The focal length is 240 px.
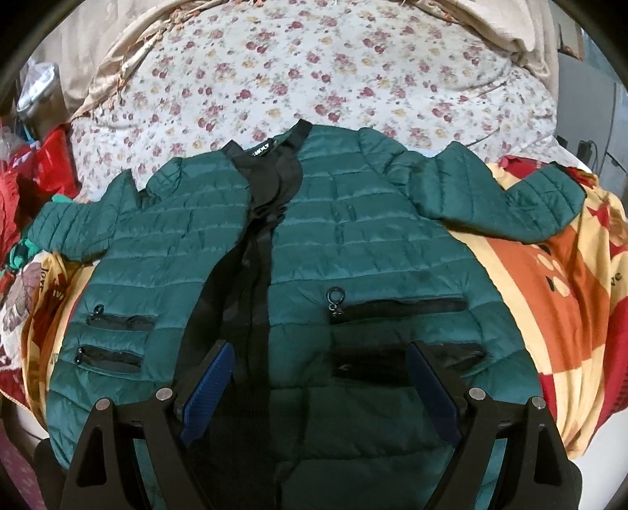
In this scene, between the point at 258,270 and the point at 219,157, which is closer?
the point at 258,270

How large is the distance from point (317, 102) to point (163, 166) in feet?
1.07

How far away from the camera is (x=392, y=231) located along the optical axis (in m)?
0.24

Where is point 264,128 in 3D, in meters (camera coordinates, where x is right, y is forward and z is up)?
(-0.102, 0.407, 0.295)

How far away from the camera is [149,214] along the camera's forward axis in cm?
29.3

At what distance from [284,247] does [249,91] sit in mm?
401

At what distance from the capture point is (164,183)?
35.4cm

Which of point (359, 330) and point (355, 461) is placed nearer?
point (355, 461)

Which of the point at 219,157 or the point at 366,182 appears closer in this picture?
the point at 366,182

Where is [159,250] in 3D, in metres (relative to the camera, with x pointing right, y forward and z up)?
(-0.188, 0.247, 0.033)

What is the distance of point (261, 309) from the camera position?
0.18m

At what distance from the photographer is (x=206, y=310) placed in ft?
0.58

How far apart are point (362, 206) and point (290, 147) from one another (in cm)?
17.9

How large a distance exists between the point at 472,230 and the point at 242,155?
1.237 feet

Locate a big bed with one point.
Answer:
(353, 59)

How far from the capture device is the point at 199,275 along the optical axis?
8.43 inches

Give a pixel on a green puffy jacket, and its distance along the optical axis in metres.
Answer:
[353, 235], 0.243 metres

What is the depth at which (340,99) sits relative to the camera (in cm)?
39.1

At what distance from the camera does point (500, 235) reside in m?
0.27
